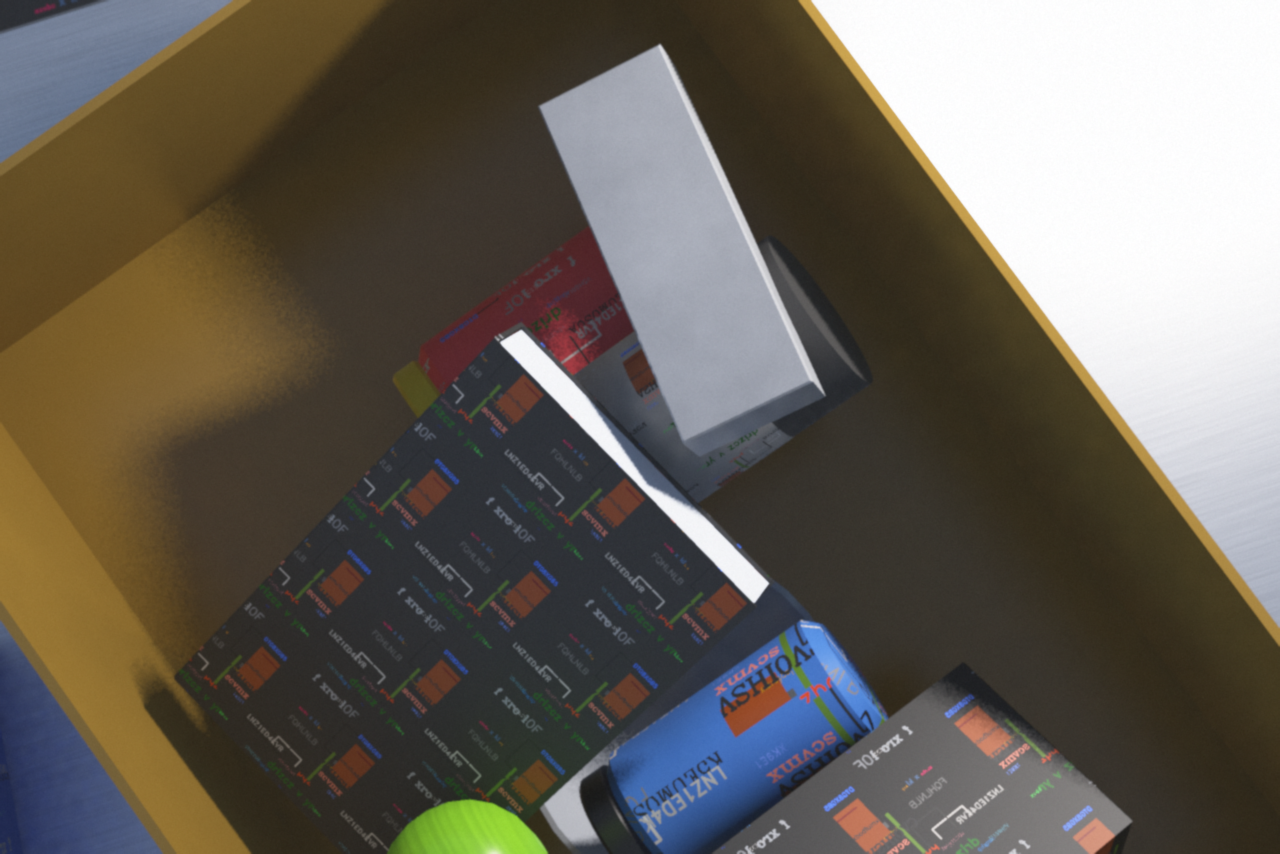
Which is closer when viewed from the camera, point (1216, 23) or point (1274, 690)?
point (1274, 690)

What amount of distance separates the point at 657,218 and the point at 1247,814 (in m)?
0.431

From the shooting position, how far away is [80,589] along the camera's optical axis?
39.23 inches

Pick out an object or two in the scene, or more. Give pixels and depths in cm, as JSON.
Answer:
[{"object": "block", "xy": [680, 252], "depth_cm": 88.5}]

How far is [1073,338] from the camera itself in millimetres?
1087

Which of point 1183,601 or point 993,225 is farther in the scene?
point 993,225

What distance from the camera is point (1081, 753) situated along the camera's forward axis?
106.6 cm

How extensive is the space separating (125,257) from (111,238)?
0.137 feet

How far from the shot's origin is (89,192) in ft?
3.135

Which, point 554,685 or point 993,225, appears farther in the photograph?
point 993,225

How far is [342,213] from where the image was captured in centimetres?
108.8

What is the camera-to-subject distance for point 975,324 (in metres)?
0.966

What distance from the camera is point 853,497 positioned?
1077mm

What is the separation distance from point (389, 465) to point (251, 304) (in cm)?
22.1

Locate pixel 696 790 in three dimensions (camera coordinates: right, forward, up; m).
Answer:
(0.024, 0.939, -0.155)

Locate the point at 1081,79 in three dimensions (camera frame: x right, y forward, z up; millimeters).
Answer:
(220, 1098, 173)

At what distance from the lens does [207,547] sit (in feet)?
3.523

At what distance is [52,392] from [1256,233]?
0.598 metres
